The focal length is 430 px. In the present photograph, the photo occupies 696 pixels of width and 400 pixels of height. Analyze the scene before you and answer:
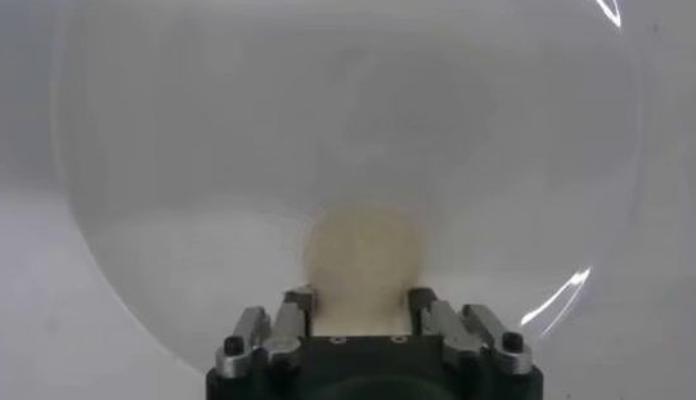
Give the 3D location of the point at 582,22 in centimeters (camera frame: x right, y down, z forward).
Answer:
(13.6, -10.3, 24.7)

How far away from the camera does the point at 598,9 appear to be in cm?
24.7

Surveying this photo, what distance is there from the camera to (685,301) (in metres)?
0.298

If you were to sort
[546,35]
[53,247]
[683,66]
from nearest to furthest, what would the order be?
[53,247] < [546,35] < [683,66]

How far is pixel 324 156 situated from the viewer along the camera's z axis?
0.773 feet

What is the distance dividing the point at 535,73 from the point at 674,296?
18.7cm

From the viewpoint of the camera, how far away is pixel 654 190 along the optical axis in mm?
282

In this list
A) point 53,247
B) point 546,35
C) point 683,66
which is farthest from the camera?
point 683,66

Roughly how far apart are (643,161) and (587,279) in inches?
3.35

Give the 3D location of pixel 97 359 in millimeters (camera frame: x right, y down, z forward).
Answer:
(-135, 86, 223)

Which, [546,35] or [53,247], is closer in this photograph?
[53,247]

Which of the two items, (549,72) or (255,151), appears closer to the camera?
(255,151)

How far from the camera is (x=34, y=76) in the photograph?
0.676 ft

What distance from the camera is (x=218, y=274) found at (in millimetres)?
229

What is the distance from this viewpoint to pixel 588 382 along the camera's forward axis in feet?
0.940

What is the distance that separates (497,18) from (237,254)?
19.9 centimetres

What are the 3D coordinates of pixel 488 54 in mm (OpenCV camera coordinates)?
(81, -84, 246)

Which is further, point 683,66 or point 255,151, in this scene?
point 683,66

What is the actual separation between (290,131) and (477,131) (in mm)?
110

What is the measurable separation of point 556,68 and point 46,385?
336 millimetres

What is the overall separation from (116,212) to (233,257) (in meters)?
0.063

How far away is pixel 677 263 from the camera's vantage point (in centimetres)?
29.2

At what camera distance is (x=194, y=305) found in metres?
0.228
